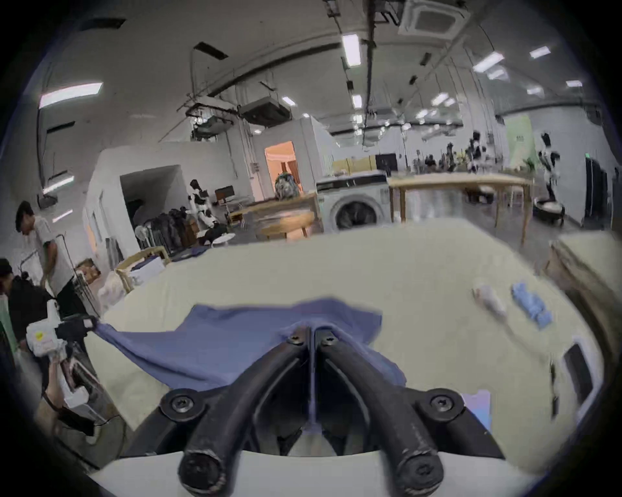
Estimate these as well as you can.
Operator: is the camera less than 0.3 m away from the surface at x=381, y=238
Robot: No.
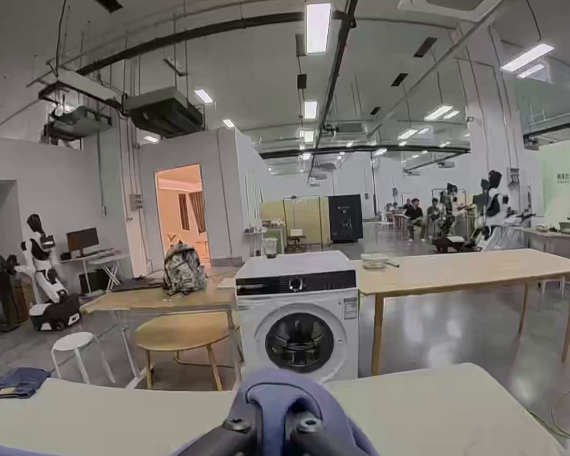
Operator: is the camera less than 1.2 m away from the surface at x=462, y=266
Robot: No.
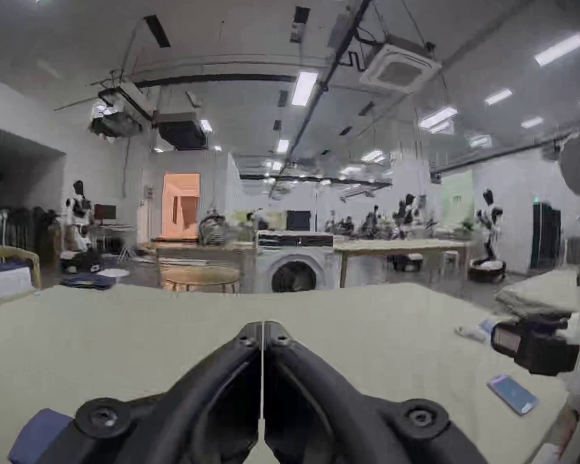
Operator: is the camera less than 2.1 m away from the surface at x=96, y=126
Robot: No.
